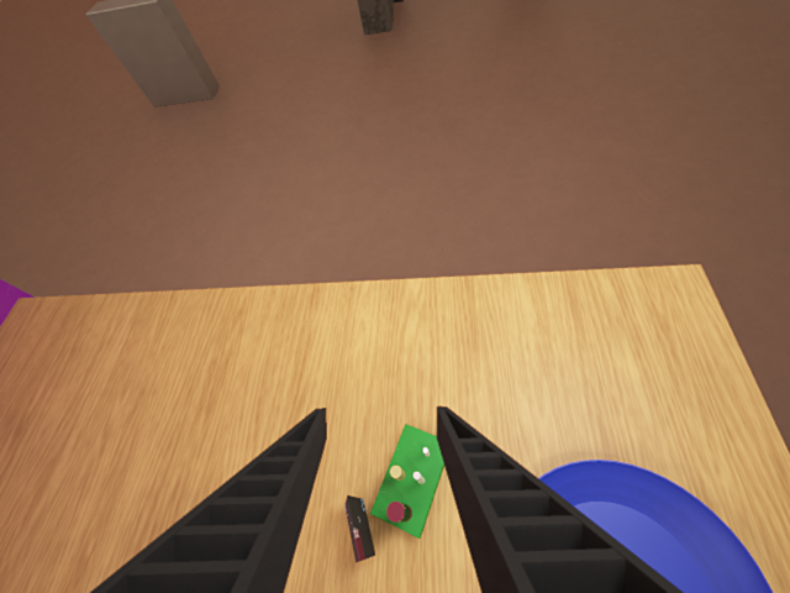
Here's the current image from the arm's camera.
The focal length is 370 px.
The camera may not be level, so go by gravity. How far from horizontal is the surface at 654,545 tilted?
Approx. 0°.
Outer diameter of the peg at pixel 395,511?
Approx. 0.013 m.
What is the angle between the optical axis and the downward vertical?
Approx. 32°.
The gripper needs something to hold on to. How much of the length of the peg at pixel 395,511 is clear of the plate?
Approx. 0.049 m.
